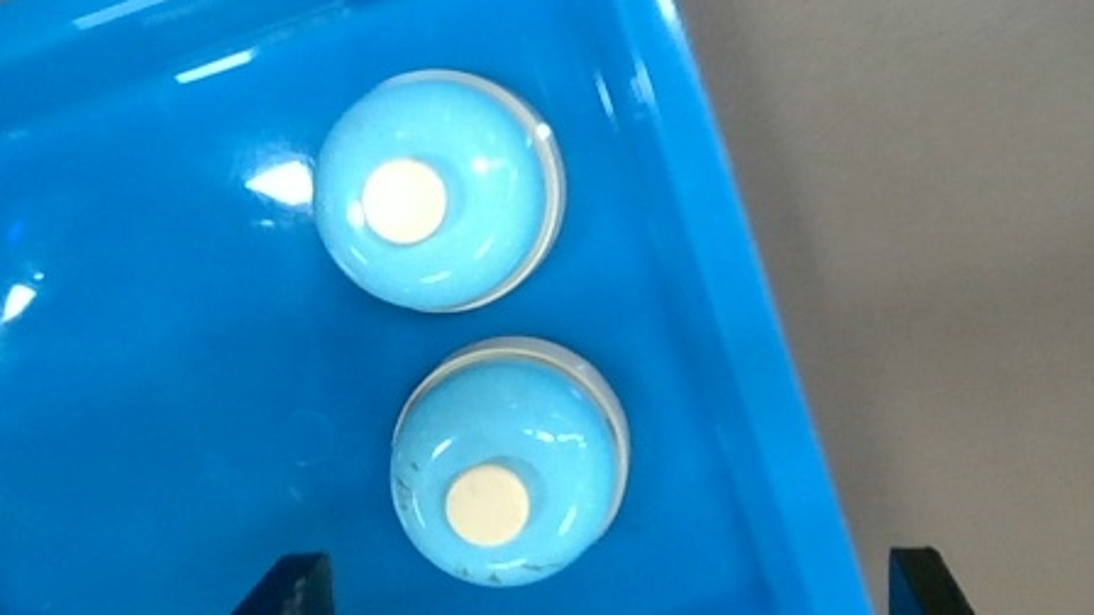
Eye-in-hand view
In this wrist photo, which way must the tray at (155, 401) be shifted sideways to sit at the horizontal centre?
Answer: right
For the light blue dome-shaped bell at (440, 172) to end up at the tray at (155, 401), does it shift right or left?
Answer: left
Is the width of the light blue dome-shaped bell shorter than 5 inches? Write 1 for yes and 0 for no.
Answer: 1
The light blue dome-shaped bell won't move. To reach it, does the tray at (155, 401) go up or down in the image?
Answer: up
